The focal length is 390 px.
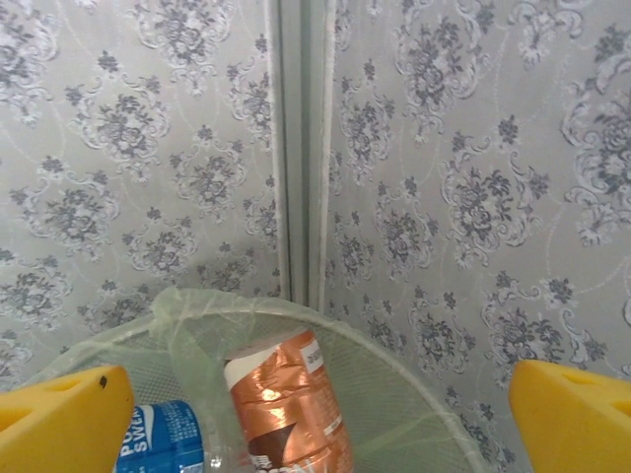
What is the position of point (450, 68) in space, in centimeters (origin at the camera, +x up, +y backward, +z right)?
(9.4, -21.3, 7.4)

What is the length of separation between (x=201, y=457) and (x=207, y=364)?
5.9 centimetres

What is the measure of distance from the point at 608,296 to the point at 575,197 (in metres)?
0.048

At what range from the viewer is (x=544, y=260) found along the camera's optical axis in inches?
7.85

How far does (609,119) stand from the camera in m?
0.154

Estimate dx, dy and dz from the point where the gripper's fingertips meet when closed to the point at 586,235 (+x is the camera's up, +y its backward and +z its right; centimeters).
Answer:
(3.6, -8.3, 12.4)

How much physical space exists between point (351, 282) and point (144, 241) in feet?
0.677

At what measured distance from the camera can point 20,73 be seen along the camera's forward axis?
245 mm

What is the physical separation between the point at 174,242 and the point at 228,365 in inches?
7.70

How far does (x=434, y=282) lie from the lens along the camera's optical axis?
0.286m

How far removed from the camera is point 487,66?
193 millimetres

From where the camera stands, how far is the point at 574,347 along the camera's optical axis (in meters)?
0.201

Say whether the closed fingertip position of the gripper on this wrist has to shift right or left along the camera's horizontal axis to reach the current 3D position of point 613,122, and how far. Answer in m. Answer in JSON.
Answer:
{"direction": "right", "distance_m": 0.118}

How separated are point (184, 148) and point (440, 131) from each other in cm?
21.0

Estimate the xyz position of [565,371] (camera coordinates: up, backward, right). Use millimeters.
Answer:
(-29, -83, 54)

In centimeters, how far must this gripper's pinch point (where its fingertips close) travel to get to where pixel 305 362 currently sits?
12.2

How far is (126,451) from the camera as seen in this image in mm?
200

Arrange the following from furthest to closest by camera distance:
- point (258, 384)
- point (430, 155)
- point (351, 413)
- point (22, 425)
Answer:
point (351, 413) → point (430, 155) → point (258, 384) → point (22, 425)

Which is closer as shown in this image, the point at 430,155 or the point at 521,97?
the point at 521,97

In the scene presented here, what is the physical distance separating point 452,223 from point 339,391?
0.451ft

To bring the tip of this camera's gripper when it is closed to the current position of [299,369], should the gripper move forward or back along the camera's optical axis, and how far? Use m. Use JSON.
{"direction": "forward", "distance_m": 0.114}

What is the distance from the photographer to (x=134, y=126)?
29.7 centimetres

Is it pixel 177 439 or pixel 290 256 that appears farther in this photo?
pixel 290 256

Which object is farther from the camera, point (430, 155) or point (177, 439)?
point (430, 155)

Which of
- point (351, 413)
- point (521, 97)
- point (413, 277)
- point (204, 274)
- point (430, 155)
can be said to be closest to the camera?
point (521, 97)

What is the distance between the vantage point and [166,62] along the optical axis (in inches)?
11.12

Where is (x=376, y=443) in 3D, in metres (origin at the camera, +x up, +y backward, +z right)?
(-0.139, -0.258, 0.040)
